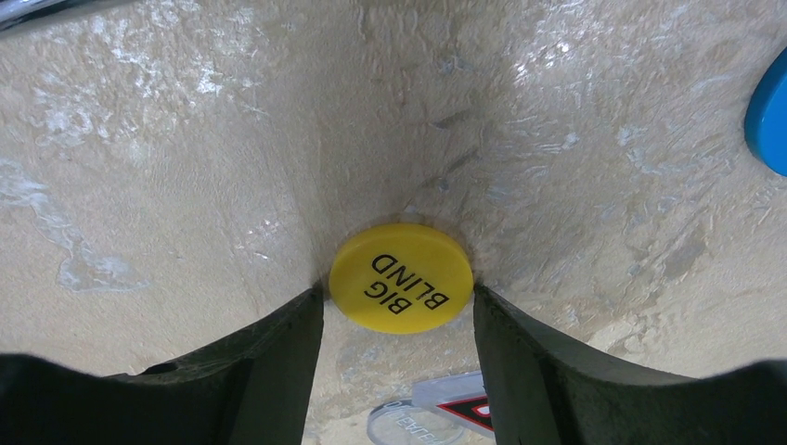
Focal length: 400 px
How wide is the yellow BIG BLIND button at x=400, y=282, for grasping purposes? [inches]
1.9 in

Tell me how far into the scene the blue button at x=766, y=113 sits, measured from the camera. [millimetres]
Maybe 104 mm.

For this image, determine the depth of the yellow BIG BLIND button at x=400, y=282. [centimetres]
13.9 cm from the camera.

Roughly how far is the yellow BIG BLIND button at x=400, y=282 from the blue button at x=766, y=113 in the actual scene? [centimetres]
Around 11.3 cm, point to point.

